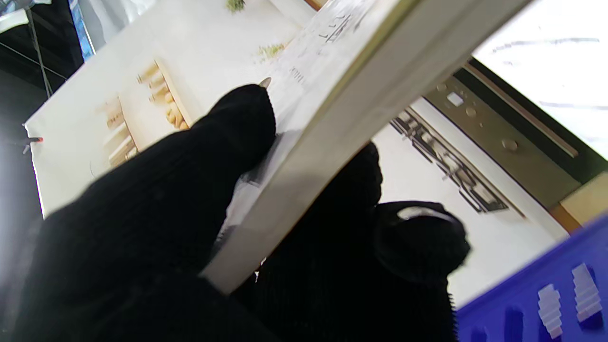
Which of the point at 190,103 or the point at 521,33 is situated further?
the point at 190,103

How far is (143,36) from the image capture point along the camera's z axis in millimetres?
986

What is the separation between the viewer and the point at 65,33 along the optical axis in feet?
13.288

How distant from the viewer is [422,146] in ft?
1.742

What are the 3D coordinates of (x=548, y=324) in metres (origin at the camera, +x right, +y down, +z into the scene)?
(0.152, 0.086, 0.151)

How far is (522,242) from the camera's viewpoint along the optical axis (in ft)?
1.425

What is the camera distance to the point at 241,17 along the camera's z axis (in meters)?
0.834

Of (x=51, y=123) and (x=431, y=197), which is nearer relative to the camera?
(x=431, y=197)

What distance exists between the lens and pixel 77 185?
0.880 m

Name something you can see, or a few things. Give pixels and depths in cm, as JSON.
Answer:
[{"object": "holder", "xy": [546, 295], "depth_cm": 16.1}]

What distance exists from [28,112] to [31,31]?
5.352 ft

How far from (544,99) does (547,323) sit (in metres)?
0.319

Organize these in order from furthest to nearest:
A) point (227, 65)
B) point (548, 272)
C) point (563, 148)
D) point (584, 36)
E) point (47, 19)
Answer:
point (47, 19) → point (227, 65) → point (563, 148) → point (584, 36) → point (548, 272)

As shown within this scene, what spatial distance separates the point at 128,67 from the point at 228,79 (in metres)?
0.477

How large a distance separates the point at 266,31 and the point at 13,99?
158.22 inches

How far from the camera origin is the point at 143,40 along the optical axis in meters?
0.978

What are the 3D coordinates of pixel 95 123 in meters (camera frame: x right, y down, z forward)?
(-0.723, -0.204, 0.940)

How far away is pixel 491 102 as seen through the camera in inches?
20.04
